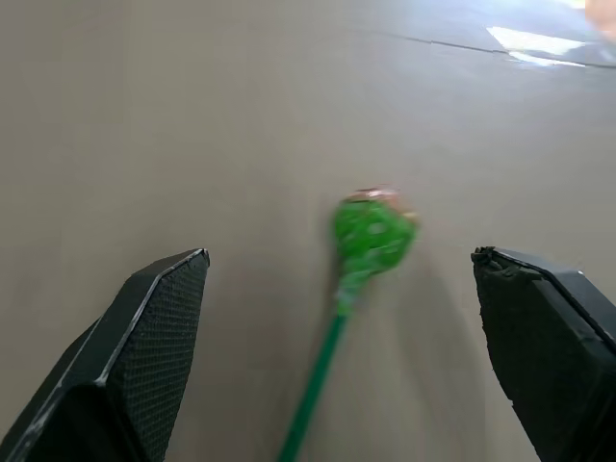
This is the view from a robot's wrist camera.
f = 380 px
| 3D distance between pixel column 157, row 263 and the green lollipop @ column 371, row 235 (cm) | 6 |
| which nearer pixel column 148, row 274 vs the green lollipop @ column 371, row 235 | pixel column 148, row 274 |
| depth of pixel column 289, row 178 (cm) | 14 |
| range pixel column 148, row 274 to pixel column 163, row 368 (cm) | 2 |
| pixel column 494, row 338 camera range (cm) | 9 |
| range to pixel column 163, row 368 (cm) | 7 |
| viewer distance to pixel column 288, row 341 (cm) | 11 |
